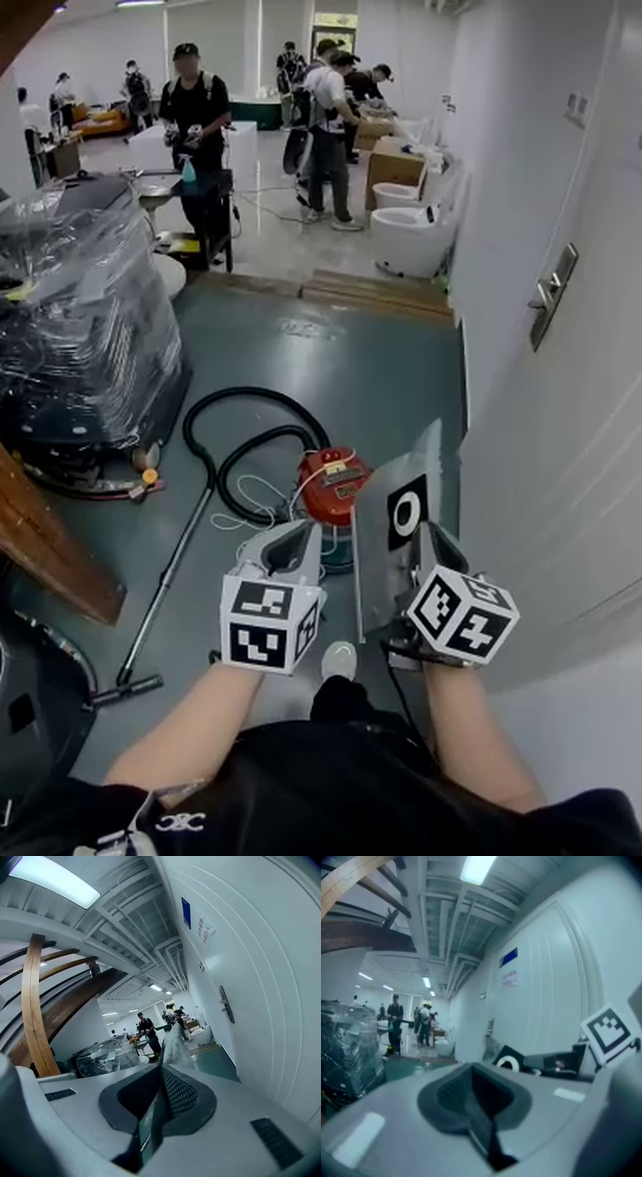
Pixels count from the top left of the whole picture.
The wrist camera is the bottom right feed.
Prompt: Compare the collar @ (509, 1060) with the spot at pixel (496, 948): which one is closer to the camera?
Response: The collar @ (509, 1060)

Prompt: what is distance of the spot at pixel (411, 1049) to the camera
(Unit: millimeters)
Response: 2449 mm

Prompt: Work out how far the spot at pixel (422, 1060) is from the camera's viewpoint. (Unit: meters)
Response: 1.845 m

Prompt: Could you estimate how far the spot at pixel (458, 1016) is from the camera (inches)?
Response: 113.6 in

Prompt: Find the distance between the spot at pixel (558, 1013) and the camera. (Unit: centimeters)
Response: 43.4 cm

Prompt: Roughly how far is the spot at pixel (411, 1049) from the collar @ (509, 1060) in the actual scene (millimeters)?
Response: 3362 mm

